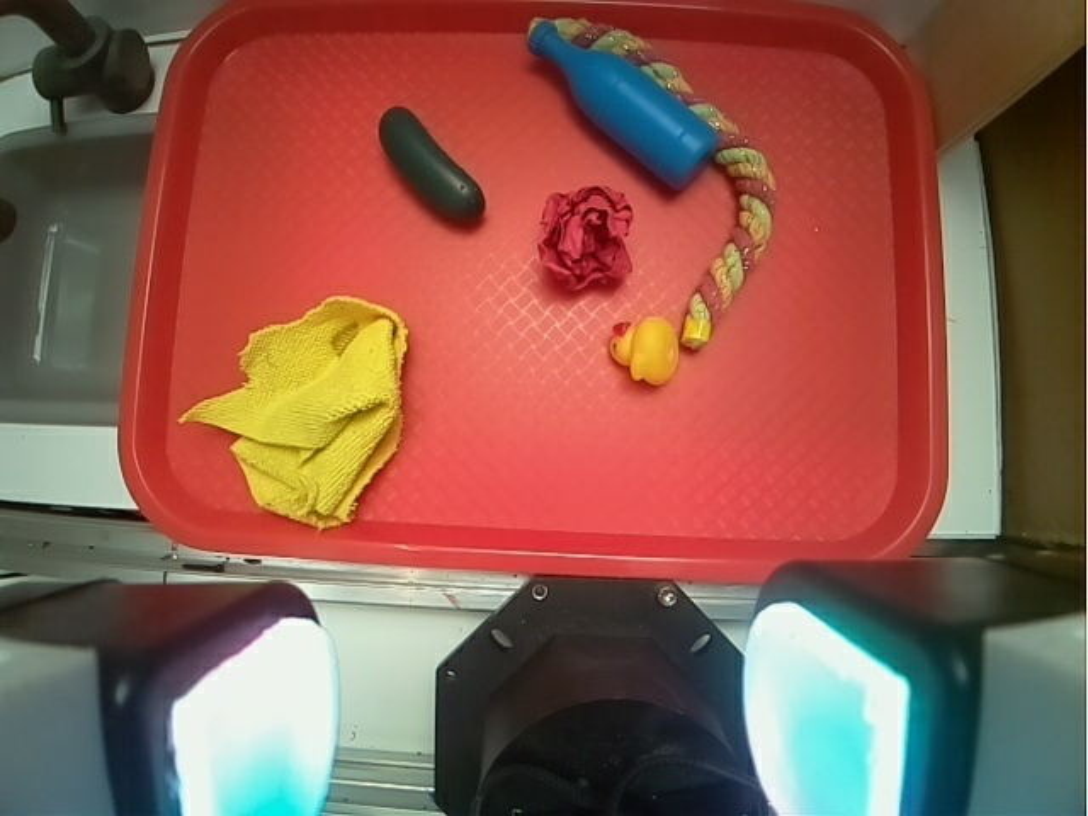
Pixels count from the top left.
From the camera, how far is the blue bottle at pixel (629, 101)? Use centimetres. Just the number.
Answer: 26.2
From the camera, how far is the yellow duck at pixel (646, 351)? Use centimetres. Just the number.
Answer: 25.7
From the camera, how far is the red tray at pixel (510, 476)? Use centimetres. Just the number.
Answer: 27.9
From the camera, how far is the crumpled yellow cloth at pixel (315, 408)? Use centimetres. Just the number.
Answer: 25.7
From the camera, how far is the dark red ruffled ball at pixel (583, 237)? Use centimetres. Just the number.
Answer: 24.7
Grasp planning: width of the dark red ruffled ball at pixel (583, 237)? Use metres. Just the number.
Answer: 0.040
